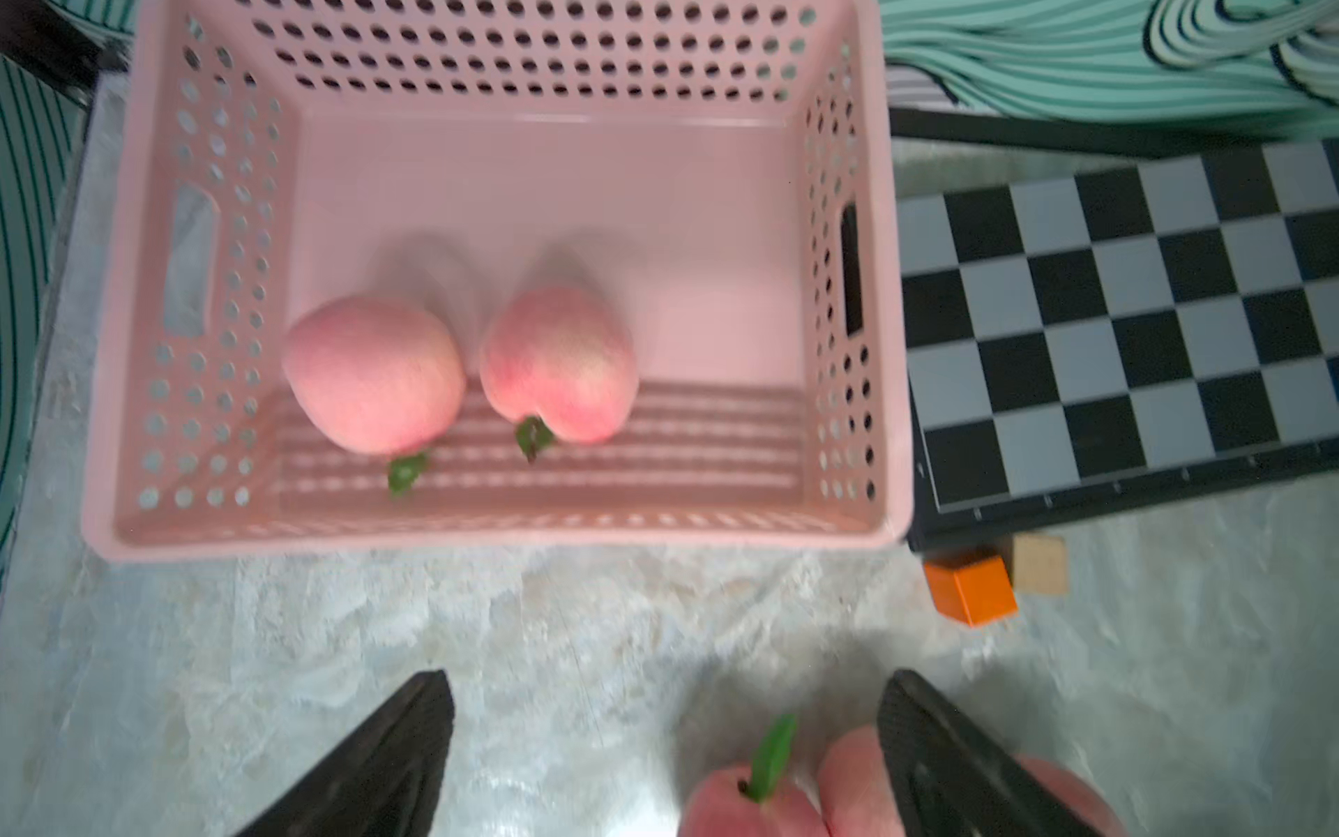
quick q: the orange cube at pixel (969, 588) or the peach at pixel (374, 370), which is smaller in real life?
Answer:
the orange cube
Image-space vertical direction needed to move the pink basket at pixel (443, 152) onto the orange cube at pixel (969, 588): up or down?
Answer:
down
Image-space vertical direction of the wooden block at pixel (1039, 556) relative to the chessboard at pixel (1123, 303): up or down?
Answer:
down
